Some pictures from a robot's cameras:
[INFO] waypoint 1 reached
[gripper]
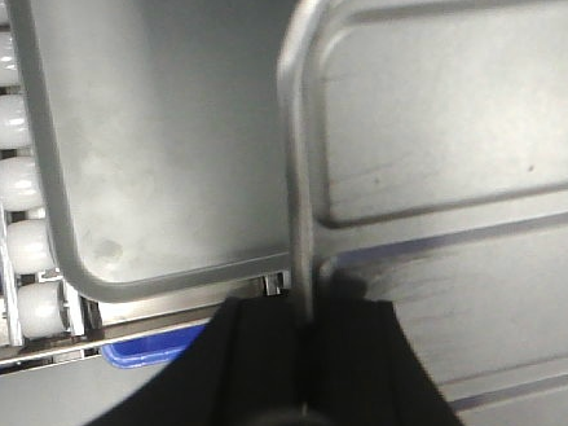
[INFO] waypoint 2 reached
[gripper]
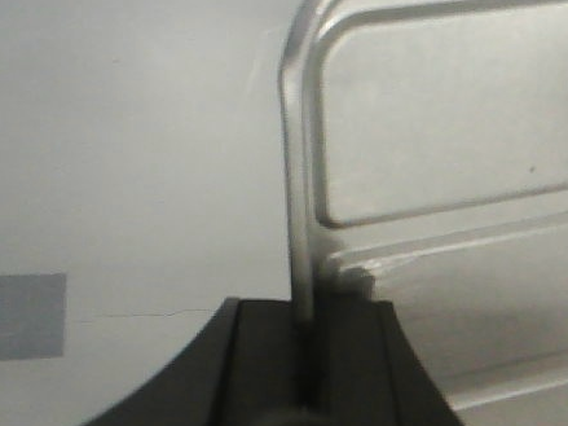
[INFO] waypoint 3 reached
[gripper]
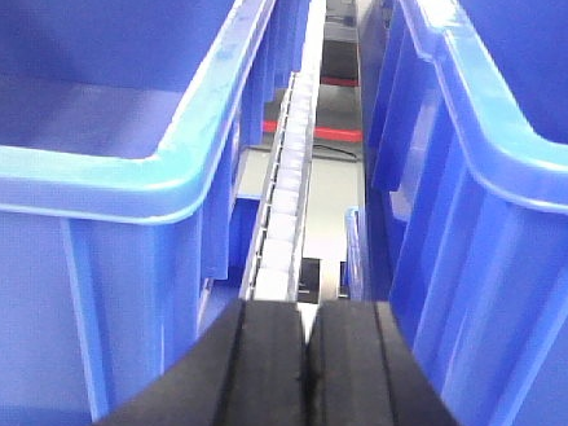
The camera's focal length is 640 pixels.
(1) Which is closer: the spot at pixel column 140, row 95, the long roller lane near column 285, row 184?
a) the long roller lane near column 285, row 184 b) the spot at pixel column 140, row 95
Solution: a)
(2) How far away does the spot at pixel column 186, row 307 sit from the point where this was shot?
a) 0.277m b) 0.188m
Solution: a)
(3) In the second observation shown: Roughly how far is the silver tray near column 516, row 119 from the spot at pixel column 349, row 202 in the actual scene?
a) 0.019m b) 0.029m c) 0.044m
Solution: c)
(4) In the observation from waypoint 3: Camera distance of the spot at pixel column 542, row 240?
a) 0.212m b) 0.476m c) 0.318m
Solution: a)
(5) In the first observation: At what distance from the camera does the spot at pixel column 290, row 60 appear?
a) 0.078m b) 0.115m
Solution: b)
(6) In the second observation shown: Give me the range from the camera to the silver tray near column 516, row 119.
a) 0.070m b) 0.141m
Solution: b)
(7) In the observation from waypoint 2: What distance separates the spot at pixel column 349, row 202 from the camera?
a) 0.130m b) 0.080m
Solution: a)
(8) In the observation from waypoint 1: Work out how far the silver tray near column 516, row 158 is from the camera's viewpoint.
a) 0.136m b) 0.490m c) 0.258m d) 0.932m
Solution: a)
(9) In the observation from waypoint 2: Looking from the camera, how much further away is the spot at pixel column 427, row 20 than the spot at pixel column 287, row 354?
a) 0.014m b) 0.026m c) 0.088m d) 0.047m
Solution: b)
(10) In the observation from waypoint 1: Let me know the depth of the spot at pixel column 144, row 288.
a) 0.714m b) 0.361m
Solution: b)
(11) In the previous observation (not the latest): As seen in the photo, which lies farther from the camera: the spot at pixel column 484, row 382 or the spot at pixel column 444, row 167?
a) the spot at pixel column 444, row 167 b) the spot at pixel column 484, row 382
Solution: b)
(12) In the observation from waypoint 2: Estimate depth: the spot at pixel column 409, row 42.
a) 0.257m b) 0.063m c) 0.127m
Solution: c)
